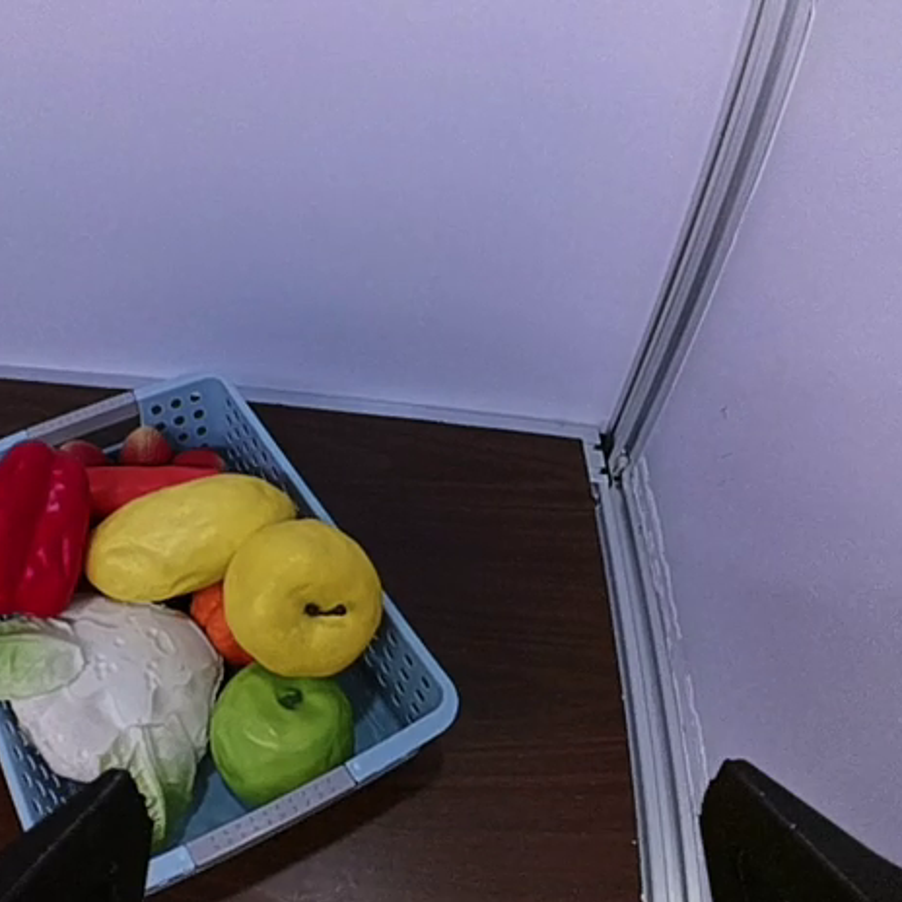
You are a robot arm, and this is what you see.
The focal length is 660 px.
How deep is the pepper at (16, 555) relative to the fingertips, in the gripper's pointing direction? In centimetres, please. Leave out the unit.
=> 17
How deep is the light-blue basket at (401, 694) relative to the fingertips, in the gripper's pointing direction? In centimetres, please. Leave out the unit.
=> 20
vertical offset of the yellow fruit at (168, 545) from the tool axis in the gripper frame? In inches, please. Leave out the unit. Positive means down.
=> 3
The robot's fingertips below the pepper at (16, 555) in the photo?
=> yes
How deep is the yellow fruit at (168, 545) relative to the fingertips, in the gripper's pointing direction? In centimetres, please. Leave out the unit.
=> 21
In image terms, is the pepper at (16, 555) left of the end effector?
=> yes
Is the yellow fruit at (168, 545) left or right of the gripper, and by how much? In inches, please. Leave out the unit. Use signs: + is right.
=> -5
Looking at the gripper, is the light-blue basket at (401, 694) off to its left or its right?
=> left
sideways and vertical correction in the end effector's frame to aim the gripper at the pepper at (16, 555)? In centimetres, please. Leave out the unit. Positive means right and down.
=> [-20, 6]
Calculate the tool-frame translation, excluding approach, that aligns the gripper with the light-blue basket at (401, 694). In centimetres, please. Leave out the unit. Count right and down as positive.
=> [-1, 17]
